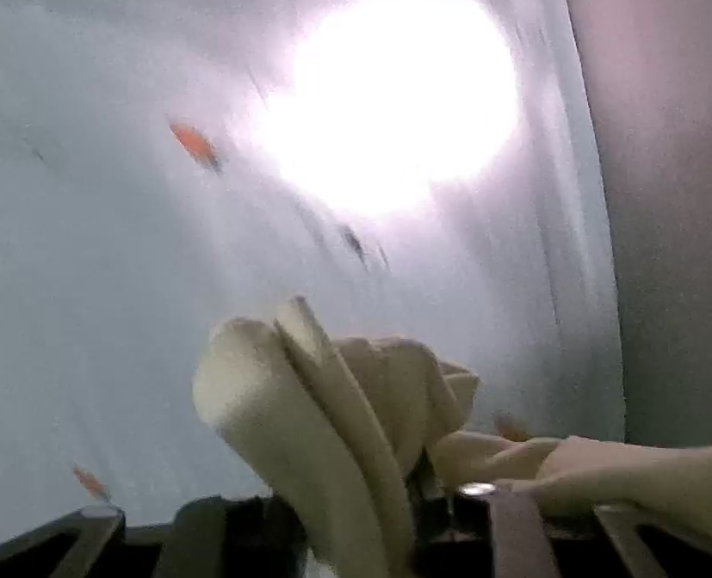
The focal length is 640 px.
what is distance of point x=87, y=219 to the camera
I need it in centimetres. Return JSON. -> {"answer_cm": 76.4}
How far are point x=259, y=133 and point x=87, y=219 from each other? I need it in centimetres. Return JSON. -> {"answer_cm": 25.4}
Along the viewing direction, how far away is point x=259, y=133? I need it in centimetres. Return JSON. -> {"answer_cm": 71.8}
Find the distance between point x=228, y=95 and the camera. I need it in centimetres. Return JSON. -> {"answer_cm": 70.7}
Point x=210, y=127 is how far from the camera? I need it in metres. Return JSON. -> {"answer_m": 0.720}
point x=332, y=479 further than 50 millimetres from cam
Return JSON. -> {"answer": true}
